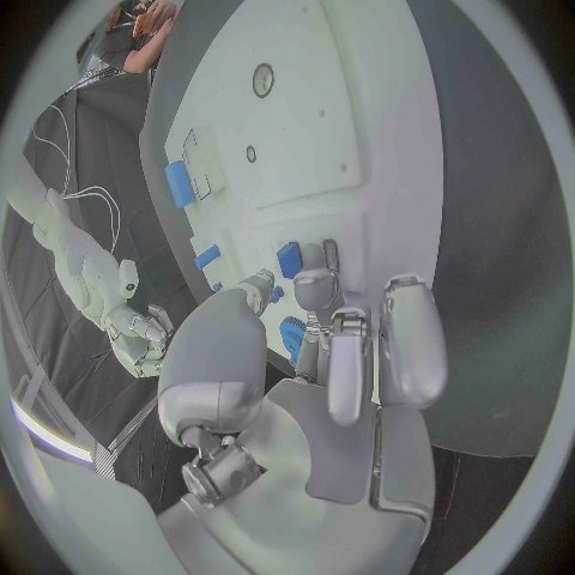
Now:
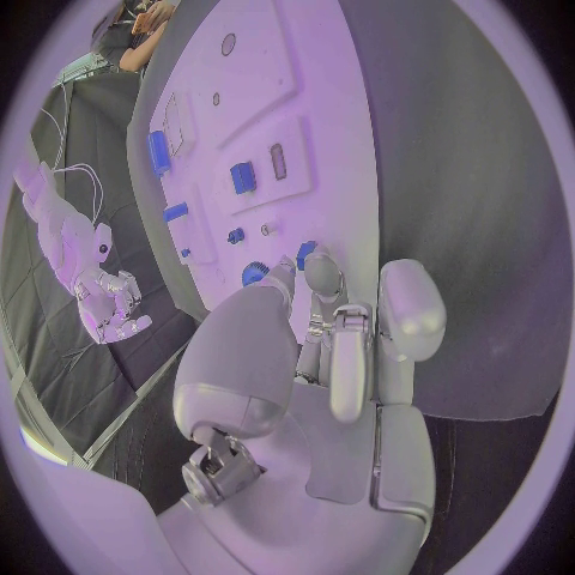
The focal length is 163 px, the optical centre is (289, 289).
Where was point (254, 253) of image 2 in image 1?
[294, 310]
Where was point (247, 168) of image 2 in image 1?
[293, 250]
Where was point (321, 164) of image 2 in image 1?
[376, 268]
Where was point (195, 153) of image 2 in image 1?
[226, 201]
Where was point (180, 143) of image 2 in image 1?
[207, 191]
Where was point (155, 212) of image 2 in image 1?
[178, 231]
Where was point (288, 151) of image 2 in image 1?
[343, 249]
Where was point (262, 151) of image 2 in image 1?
[313, 237]
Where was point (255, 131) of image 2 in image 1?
[303, 206]
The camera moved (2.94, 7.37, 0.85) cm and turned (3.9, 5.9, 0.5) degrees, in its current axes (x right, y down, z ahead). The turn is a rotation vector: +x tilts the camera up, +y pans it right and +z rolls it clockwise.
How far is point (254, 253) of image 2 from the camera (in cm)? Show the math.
Same point in image 1: (294, 310)
Lens distortion: too large to triangulate
Depth by eye ≈ 20.2 cm
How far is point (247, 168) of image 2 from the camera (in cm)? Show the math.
Same point in image 1: (293, 250)
Lens distortion: too large to triangulate
Depth by eye ≈ 13.3 cm
